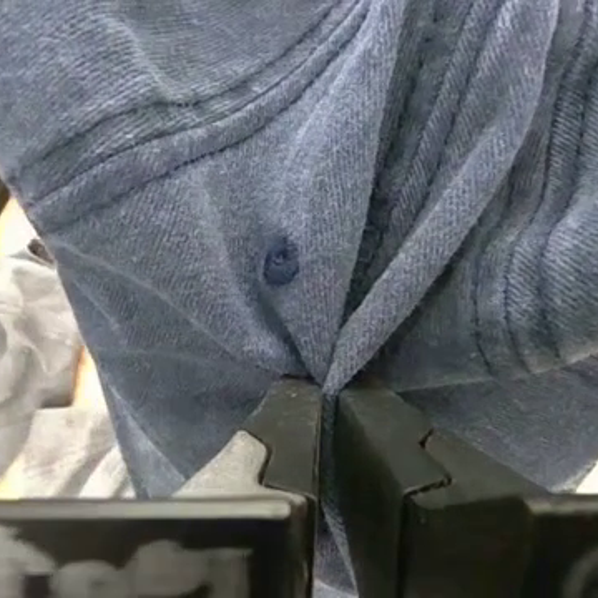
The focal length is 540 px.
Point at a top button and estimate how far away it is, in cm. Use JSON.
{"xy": [281, 256], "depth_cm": 11.1}
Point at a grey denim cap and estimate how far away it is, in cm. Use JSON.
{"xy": [2, 339], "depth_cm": 50.2}
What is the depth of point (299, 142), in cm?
11.4
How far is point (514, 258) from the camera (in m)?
0.105
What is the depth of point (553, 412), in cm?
12.4
